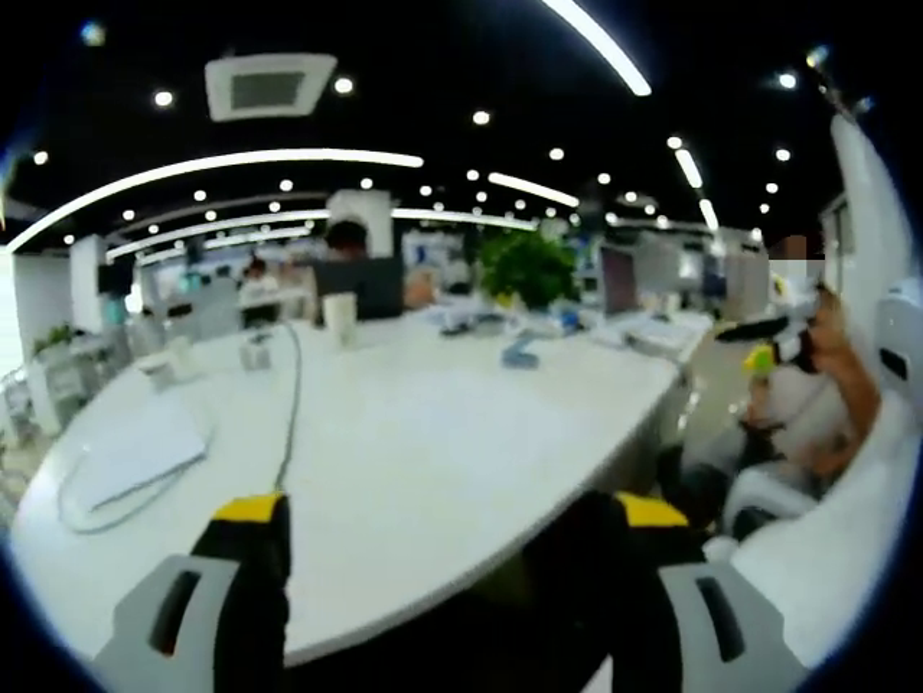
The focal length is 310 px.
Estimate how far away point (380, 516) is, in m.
0.232
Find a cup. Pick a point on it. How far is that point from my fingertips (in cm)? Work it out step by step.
Where the fingertips would meet: at (452, 476), depth ≈ 12.4 cm
Cup: at (338, 306), depth ≈ 67.0 cm
Forward = object depth - fingertip depth = 67.0 - 12.4 = 54.6 cm
Right of the fingertips ≈ -27.6 cm
Down from the fingertips ≈ -16.8 cm
Straight-line distance = √(forward² + right² + down²) = √(54.6² + (-27.6)² + (-16.8)²) = 63.4 cm
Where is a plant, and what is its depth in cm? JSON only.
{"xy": [527, 266], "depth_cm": 80.3}
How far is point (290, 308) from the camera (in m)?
3.317
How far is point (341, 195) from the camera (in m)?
5.125
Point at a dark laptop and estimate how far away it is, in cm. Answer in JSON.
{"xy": [372, 277], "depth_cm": 99.6}
